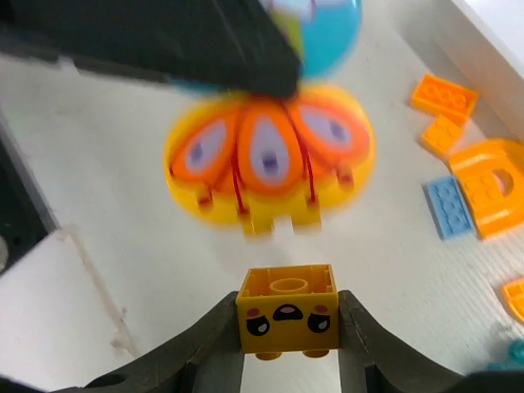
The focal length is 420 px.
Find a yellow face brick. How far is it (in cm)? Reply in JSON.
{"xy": [287, 306], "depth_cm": 12.7}
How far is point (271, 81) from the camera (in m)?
0.11
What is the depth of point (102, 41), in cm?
10.0
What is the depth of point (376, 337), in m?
0.10
